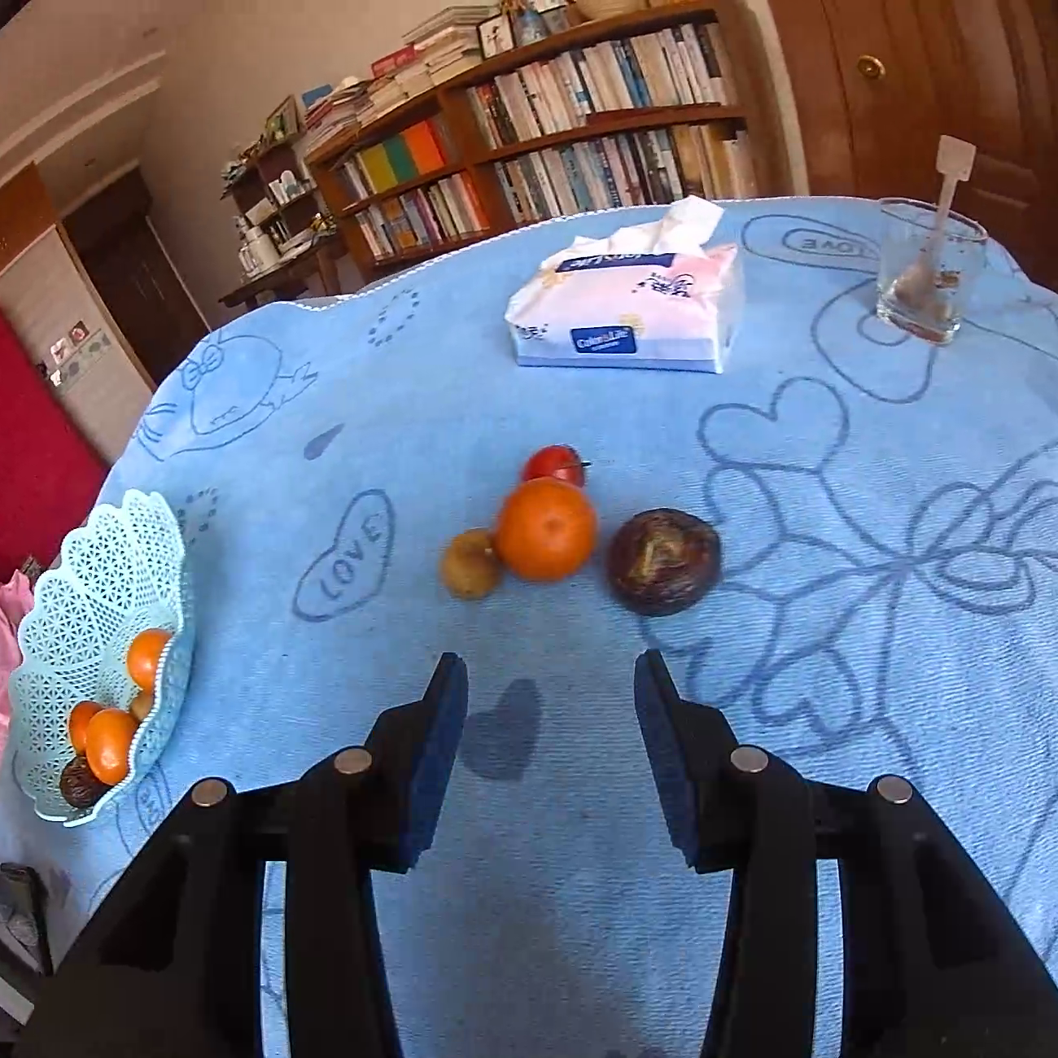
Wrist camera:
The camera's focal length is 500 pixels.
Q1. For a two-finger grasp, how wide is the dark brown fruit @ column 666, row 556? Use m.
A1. Looks like 0.039 m.

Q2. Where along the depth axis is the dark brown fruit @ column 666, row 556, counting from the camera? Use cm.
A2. Around 16.2 cm.

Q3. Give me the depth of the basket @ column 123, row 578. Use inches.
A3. About 10.2 in from the camera.

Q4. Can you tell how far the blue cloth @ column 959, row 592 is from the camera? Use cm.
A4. Depth: 13.5 cm.

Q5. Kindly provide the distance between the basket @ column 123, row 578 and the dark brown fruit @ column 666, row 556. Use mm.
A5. They're about 357 mm apart.

